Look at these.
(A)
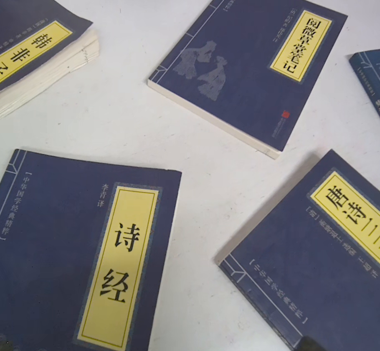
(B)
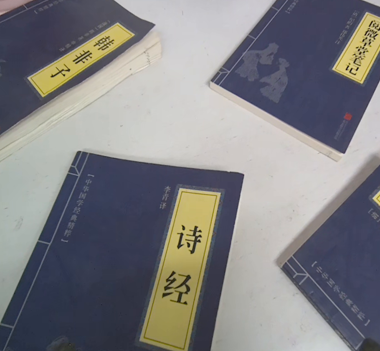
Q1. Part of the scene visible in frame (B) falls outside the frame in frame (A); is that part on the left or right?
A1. left

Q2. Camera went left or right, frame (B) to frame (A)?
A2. right

